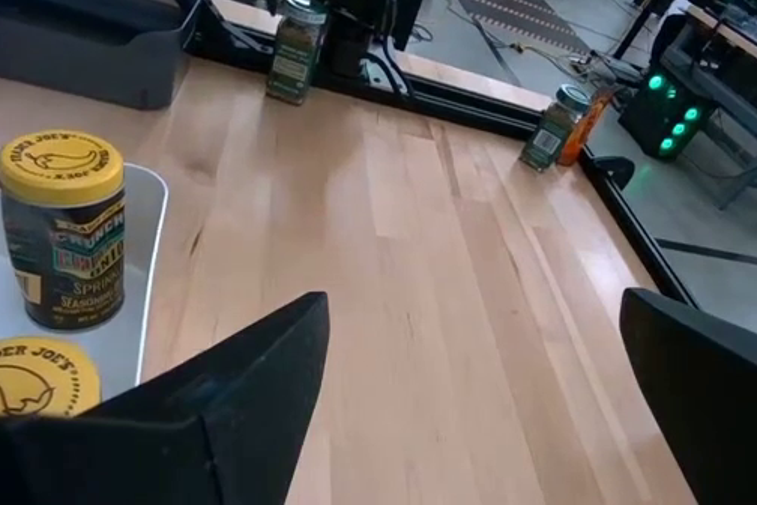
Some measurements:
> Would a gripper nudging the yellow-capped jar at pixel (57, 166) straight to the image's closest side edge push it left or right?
Left
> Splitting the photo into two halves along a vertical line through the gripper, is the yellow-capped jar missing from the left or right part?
Right
